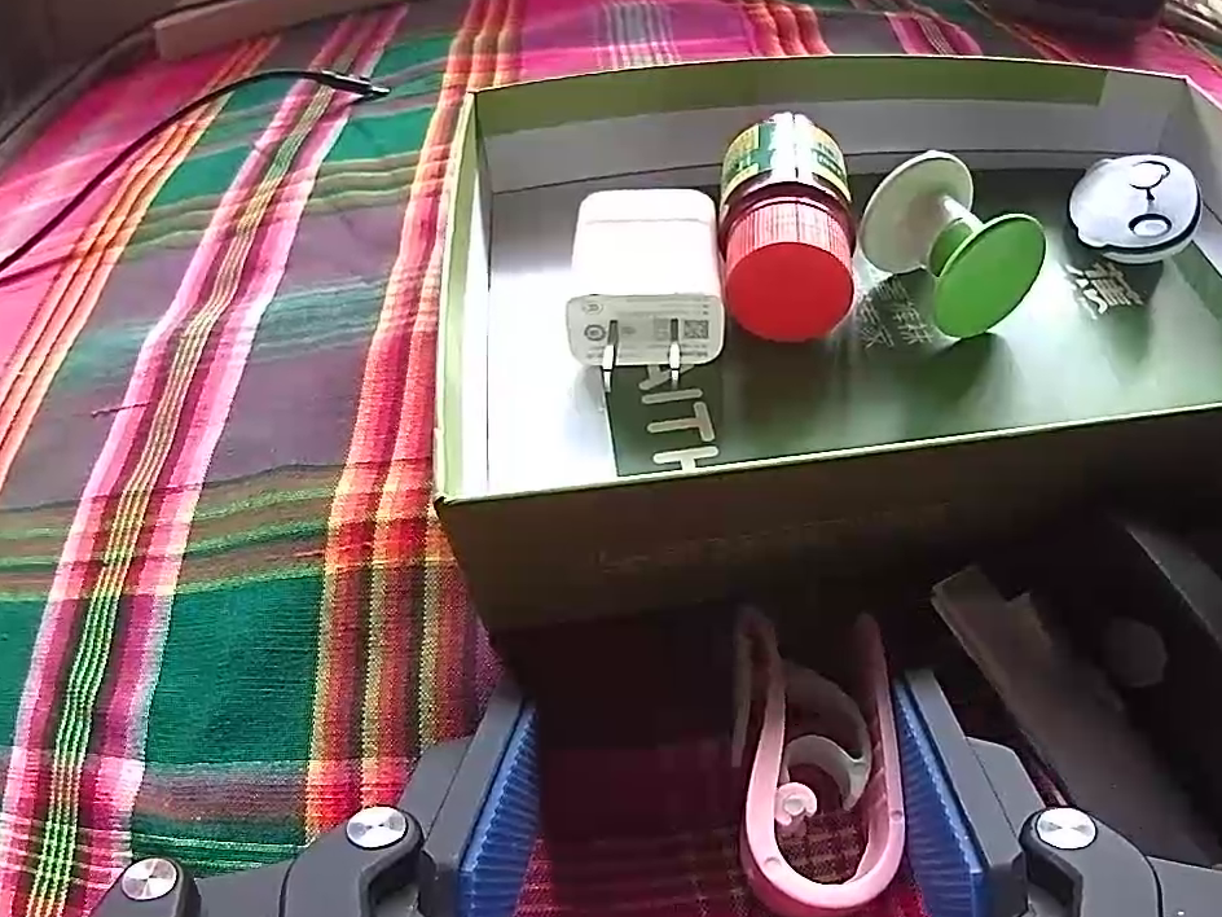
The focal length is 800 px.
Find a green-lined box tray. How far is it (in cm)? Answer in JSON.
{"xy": [581, 498], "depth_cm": 10.8}
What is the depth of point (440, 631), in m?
0.133
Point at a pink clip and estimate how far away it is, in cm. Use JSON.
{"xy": [869, 767], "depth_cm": 11.8}
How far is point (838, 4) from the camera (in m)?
0.353
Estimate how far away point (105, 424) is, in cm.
16.4
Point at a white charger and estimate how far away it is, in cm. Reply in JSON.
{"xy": [646, 276], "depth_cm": 16.1}
